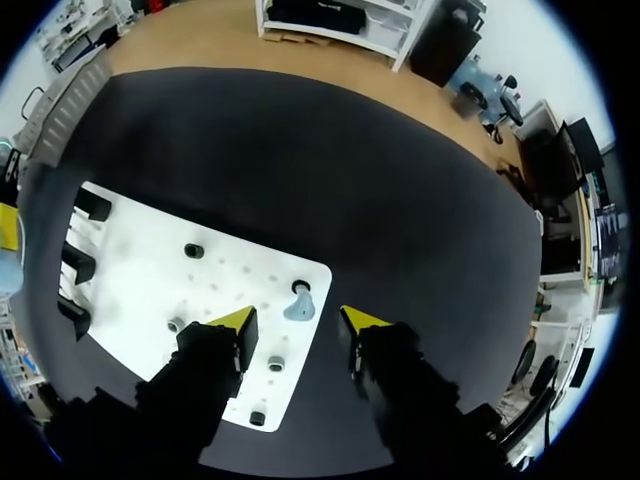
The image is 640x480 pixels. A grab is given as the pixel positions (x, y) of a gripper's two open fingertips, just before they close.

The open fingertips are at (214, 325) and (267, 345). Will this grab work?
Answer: No

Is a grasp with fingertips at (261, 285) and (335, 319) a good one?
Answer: Yes

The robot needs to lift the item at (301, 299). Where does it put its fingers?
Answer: [[274, 287], [328, 308]]

